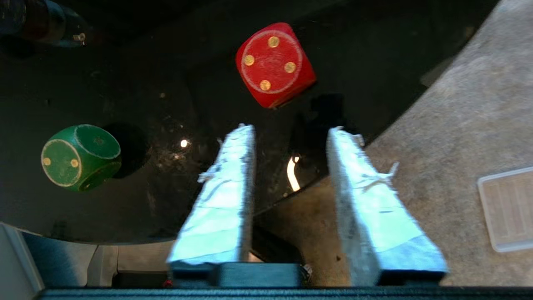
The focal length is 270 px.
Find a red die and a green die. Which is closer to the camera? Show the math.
Red die: pixel (275, 68), depth ≈ 19.7 cm
Green die: pixel (80, 154), depth ≈ 24.6 cm
Compare the depths: 19.7 < 24.6
Answer: red die
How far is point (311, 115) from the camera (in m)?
0.248
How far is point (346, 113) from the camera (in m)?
0.240
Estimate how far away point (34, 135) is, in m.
0.317
